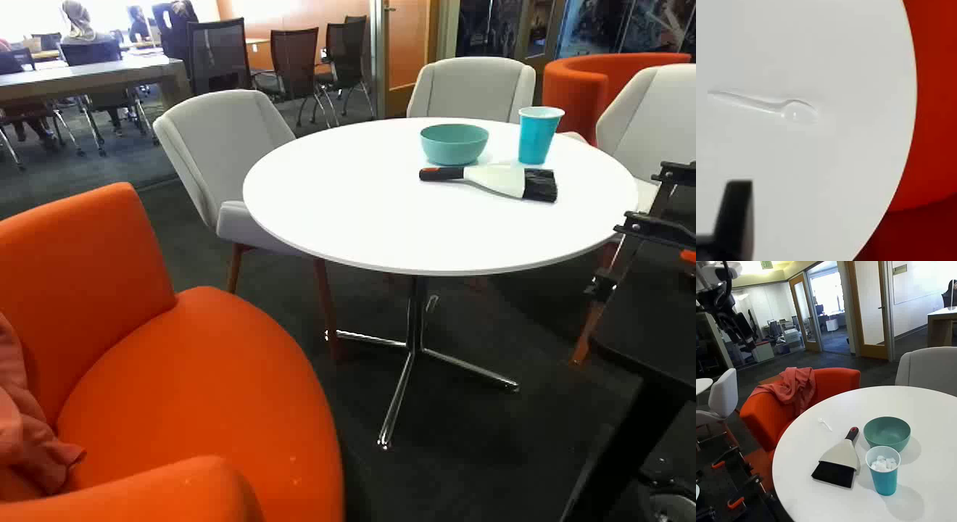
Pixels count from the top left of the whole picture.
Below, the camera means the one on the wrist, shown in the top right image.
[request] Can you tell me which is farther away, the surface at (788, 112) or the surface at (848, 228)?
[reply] The surface at (848, 228)
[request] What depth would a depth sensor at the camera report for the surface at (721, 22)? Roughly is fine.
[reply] 0.62 m
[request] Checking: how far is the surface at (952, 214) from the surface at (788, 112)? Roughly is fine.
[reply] 0.73 m
